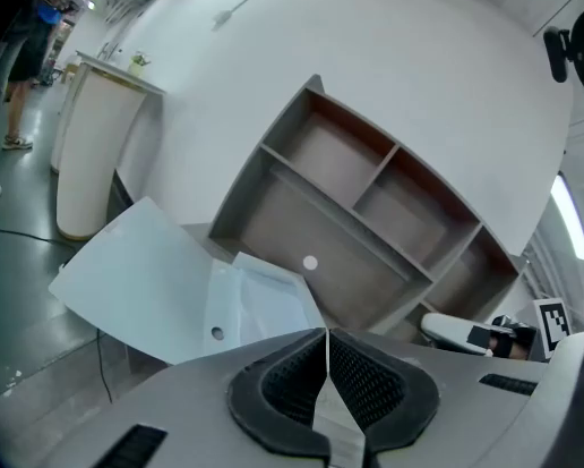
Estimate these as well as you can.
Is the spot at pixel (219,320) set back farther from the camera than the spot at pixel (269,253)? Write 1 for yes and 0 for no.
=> 0
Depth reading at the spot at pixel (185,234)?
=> Somewhere near 440 millimeters.
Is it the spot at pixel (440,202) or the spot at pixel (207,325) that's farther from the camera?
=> The spot at pixel (440,202), it's more distant.
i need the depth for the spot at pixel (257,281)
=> That's 500 millimeters.
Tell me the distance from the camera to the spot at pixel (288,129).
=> I'd say 503 millimeters.
